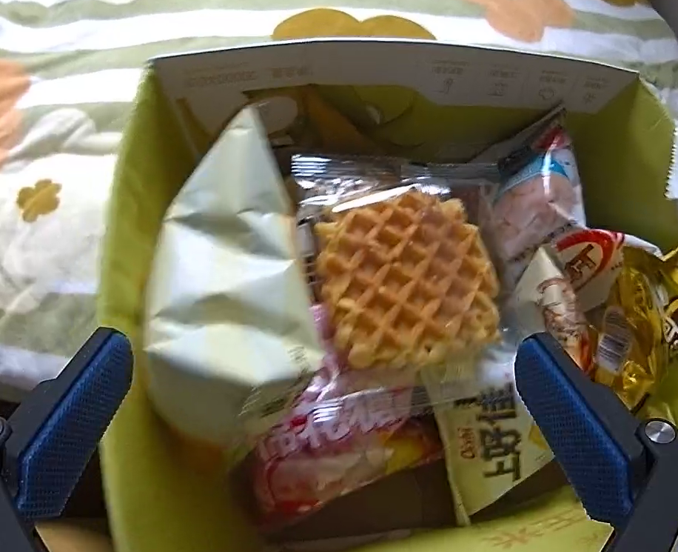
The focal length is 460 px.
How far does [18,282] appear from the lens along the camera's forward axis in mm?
449

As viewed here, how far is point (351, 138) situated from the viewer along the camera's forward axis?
0.27 m

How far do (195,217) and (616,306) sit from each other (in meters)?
0.21

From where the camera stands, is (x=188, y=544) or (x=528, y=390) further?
(x=188, y=544)

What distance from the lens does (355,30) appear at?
2.142 ft

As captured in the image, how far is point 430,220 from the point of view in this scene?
206 mm

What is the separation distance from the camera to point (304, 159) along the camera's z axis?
25.3 cm

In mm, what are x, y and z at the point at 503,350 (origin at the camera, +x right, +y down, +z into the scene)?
(78, 37, 207)

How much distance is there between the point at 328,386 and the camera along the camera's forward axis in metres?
0.19

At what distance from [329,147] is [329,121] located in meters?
0.02

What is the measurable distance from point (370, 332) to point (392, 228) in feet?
0.16

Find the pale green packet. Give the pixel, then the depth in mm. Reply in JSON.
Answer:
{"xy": [226, 283], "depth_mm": 148}

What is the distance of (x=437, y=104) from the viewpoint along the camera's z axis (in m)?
0.26

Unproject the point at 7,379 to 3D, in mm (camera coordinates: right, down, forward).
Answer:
(-397, 144, 438)

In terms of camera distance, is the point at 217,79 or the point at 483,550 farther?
the point at 217,79

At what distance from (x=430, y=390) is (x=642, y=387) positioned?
4.73 inches

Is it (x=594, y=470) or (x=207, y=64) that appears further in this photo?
(x=207, y=64)

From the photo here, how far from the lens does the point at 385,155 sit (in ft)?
0.94
